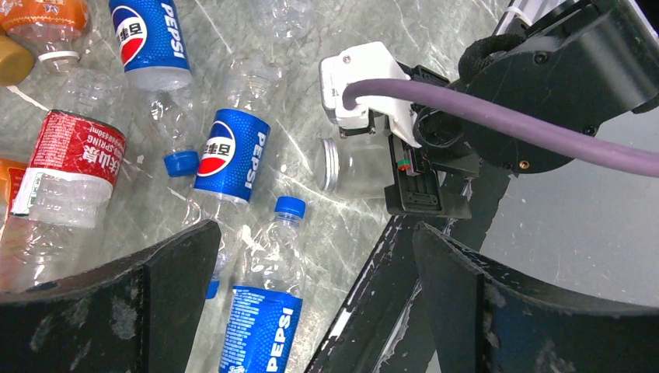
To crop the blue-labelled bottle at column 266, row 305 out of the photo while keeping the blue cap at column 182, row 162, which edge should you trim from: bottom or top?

bottom

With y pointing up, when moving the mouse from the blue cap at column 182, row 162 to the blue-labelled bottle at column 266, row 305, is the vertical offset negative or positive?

negative

